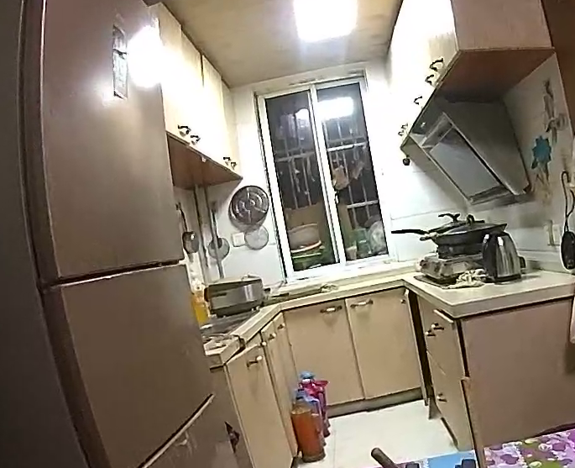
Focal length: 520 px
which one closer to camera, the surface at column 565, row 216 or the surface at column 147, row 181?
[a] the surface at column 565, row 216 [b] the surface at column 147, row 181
b

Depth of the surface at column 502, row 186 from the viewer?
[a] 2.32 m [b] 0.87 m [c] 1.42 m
a

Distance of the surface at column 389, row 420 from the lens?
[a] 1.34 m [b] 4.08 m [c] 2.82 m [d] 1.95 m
c

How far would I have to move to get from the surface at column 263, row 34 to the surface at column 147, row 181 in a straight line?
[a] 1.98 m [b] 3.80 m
a

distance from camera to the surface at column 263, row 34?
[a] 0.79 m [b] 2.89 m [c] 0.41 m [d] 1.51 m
b

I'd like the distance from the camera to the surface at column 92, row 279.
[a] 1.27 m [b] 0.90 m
b

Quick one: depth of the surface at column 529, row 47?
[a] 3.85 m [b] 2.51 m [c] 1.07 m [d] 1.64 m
d

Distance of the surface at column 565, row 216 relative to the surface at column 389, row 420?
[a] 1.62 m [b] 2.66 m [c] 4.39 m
a

